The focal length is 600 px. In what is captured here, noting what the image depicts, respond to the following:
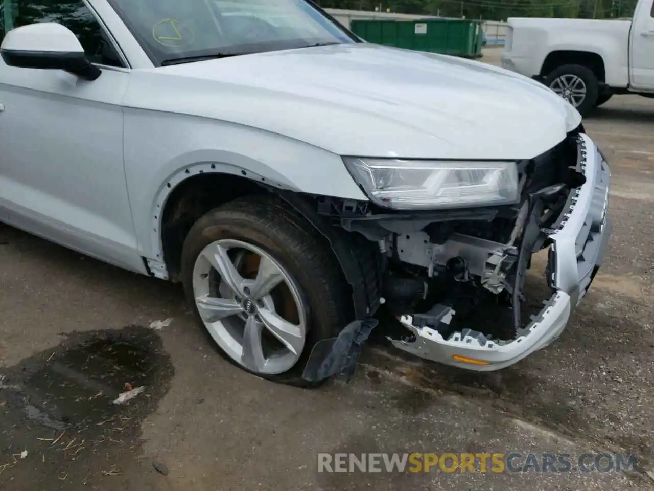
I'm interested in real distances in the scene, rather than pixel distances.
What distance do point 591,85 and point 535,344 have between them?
753 cm

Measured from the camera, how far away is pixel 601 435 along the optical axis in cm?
231

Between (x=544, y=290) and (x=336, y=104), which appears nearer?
(x=336, y=104)

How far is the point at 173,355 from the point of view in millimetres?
2854

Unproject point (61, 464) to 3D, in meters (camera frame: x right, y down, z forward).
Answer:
(-0.99, 0.81, 2.21)

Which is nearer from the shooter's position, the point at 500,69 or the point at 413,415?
the point at 413,415

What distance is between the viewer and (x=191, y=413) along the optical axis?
2.46 m

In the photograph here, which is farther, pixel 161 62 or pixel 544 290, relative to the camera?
pixel 544 290

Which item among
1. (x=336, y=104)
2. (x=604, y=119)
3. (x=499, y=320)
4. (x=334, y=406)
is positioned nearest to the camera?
(x=336, y=104)

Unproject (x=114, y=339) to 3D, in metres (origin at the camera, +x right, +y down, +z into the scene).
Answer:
(-1.06, 0.47, 2.98)

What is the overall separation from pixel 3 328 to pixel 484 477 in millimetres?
2463

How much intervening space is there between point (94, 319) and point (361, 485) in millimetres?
1774

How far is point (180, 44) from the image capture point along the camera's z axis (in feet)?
8.63

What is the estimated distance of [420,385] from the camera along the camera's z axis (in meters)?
2.61

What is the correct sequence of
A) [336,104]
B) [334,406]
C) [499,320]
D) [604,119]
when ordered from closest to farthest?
[336,104], [334,406], [499,320], [604,119]

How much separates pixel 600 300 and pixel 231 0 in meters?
2.57

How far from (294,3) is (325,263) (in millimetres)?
1973

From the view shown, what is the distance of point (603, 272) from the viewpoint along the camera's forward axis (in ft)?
11.9

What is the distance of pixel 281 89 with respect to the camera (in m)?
2.22

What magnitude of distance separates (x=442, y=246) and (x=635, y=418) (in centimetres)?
109

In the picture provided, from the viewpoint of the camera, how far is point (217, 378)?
267cm

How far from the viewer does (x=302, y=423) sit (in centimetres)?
240

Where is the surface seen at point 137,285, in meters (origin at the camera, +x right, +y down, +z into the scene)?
(-1.12, 0.24, 3.52)
